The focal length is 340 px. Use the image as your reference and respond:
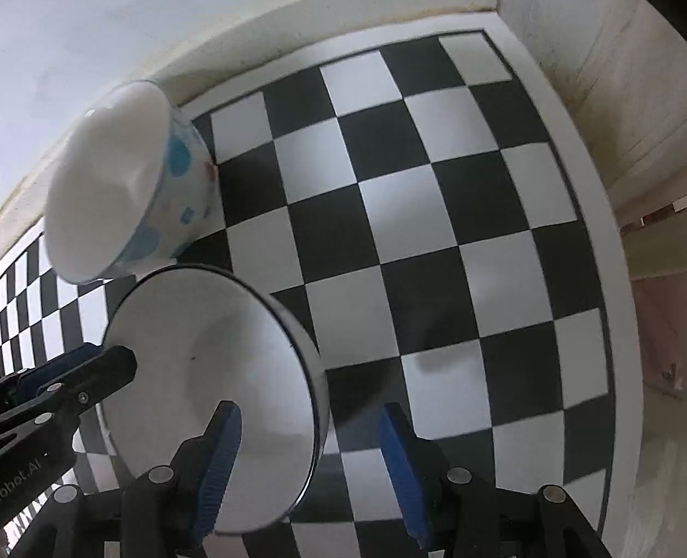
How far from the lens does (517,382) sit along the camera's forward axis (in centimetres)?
14.1

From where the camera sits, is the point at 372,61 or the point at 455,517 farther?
the point at 372,61

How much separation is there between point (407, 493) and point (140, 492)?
68 mm

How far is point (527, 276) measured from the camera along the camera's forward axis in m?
0.144

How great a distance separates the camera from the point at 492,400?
14.2 cm

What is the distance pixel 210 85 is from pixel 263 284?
140 millimetres

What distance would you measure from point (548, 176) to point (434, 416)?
0.134 m

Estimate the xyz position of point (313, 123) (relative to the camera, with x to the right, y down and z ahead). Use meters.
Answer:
(-0.014, -0.085, 0.171)

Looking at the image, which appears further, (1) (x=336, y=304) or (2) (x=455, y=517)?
(1) (x=336, y=304)

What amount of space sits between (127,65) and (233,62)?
0.068 meters

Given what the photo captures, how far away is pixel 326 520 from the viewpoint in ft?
0.498

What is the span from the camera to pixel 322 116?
0.170m

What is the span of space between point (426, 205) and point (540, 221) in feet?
0.191

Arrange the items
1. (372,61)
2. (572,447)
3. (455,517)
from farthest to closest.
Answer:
1. (372,61)
2. (572,447)
3. (455,517)

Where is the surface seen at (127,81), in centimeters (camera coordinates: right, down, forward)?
(-13.0, -13.3, 15.5)

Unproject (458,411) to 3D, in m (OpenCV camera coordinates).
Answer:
(0.056, 0.061, 0.145)

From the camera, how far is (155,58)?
0.148 metres

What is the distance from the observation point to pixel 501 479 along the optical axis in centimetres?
13.6

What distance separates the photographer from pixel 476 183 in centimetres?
15.2

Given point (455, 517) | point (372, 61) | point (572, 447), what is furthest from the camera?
point (372, 61)

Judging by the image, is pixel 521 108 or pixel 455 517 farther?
pixel 521 108

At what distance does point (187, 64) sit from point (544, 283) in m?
0.229

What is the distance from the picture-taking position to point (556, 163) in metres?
0.144
